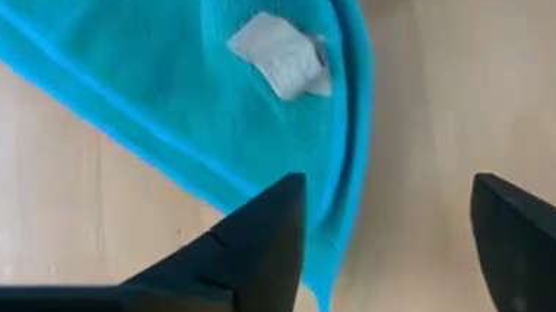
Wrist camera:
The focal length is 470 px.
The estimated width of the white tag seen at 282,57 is 0.8 in.
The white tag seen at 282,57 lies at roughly 6.2 in from the camera.
